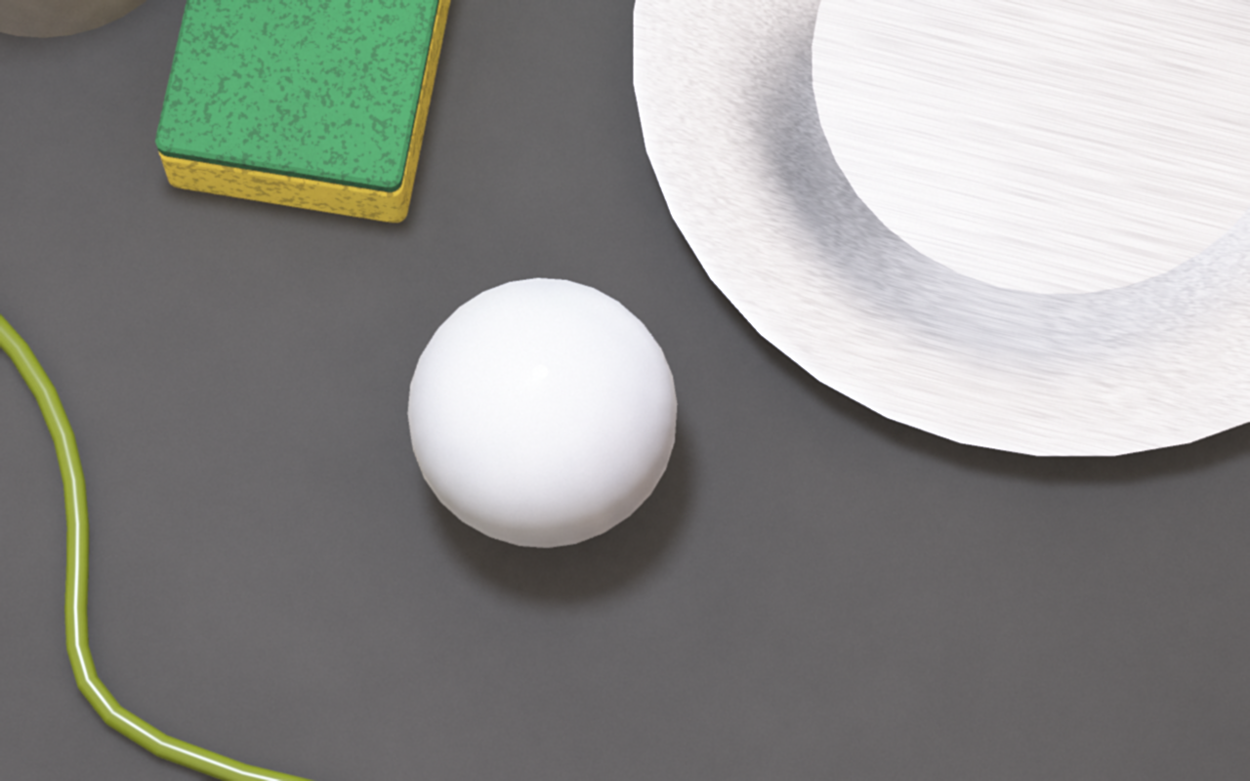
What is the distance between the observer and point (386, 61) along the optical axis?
35.34 inches

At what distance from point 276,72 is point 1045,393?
0.700 feet

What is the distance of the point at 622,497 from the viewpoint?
2.780 feet

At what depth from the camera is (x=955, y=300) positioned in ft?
2.959

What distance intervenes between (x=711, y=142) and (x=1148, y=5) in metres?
0.125

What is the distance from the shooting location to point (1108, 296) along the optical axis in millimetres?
905

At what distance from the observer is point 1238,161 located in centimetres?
91.7

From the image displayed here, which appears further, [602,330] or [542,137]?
[542,137]

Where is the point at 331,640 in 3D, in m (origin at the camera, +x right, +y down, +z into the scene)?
(-0.074, 0.063, 0.881)

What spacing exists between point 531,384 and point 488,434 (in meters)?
0.016

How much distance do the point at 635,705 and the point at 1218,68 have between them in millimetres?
231

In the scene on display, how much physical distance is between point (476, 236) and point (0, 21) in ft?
0.457

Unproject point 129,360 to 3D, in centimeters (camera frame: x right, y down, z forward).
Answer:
(-12.8, -0.8, 90.4)

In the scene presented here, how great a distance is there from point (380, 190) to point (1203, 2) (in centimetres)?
22.7

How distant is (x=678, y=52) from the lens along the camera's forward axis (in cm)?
91.5

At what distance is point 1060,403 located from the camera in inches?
34.91

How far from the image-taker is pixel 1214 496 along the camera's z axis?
0.894m

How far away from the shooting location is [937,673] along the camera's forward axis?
34.63 inches

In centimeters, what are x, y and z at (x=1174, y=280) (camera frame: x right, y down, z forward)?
(14.3, -2.9, 90.6)
